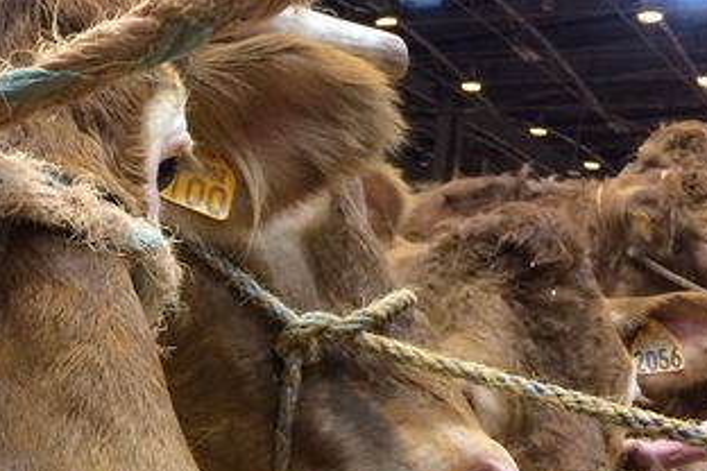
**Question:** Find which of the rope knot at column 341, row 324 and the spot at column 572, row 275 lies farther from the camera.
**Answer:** the spot at column 572, row 275

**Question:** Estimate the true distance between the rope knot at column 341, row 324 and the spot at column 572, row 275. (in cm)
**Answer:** 40.3 centimetres

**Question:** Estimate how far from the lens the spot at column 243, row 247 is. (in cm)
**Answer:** 133.5 centimetres

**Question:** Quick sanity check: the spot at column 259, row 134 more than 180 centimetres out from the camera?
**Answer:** no

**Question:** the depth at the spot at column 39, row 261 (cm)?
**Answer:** 85.7 centimetres

